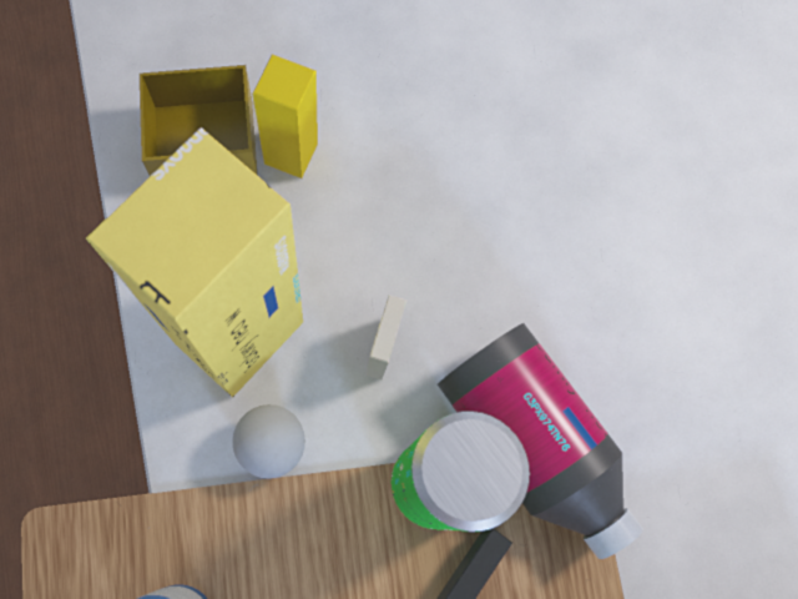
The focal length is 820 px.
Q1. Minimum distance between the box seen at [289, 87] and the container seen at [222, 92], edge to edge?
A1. ~0.5 cm.

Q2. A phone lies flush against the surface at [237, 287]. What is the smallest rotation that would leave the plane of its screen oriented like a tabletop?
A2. ~90 deg.

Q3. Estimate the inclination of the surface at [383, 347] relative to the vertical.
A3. ~90 deg.

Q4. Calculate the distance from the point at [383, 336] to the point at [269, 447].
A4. ~8.9 cm.

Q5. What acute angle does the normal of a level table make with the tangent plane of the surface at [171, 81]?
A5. ~0 deg.

